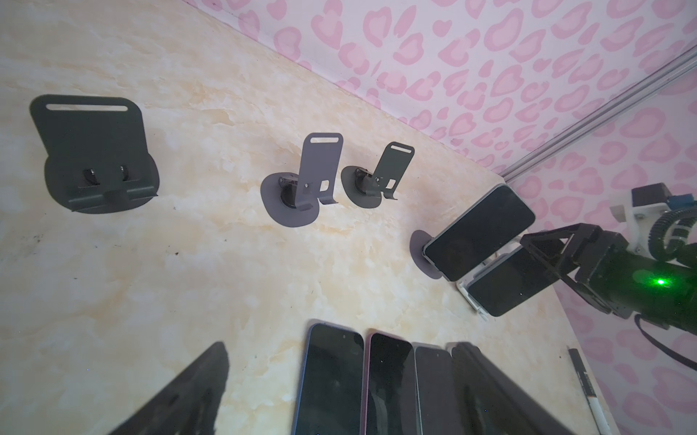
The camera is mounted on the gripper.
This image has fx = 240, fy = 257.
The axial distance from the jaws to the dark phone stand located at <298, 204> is 20.5 centimeters.
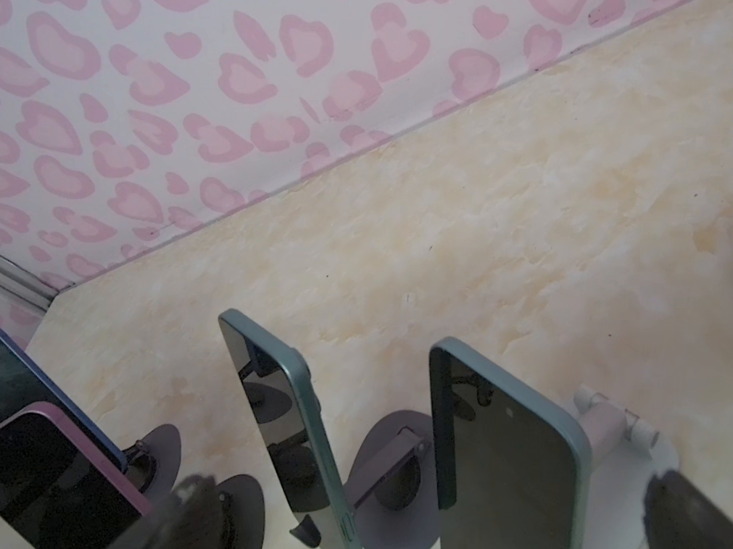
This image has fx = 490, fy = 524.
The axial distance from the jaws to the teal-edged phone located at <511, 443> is 5.8 centimeters.
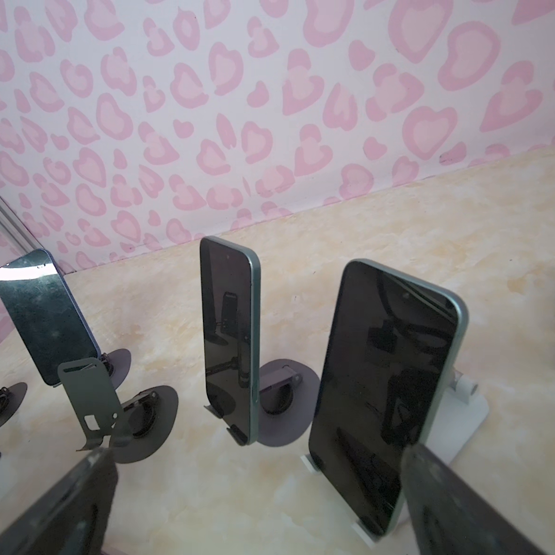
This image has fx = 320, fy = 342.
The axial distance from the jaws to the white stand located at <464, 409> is 10.4 centimeters.
